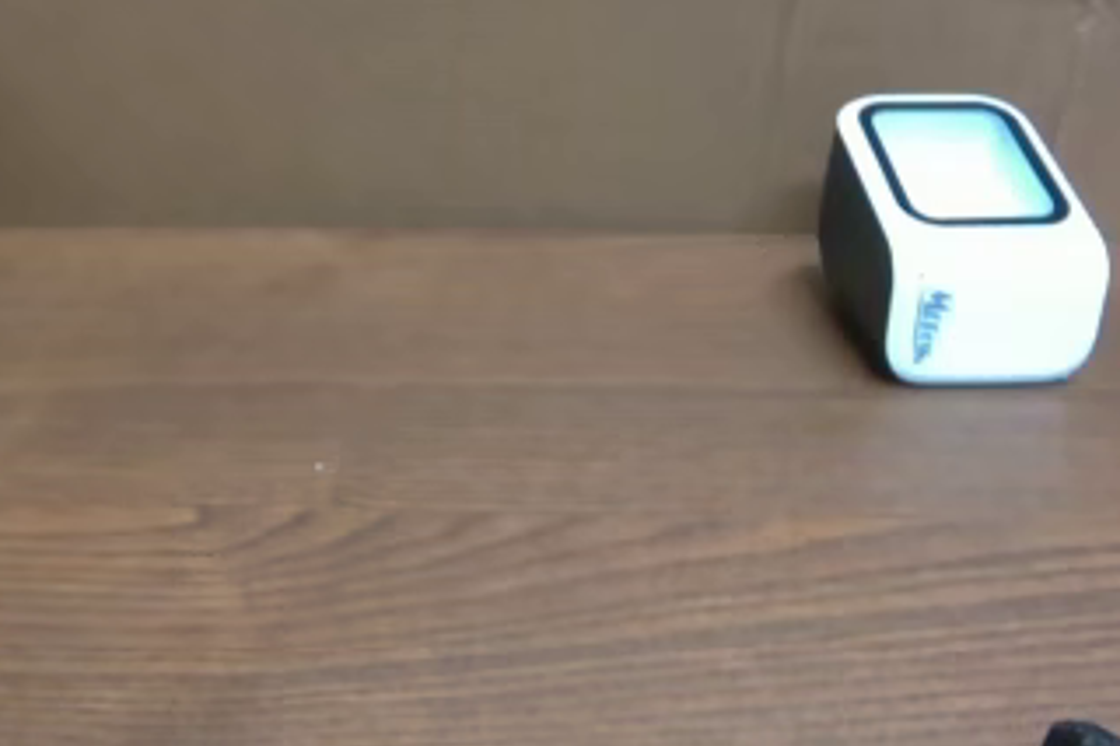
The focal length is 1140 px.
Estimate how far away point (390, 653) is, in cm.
34.5
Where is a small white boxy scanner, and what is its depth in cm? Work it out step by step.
Position in the image: (967, 260)
Endpoints: (820, 239), (1100, 239)
Apparent span = 1100 - 820 = 280 px
Real span: about 11.4 cm
Depth = focal length * real span / apparent span = 1140 * 11.4 / 280 = 46.4 cm
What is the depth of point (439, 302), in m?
0.547
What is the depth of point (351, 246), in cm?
60.5
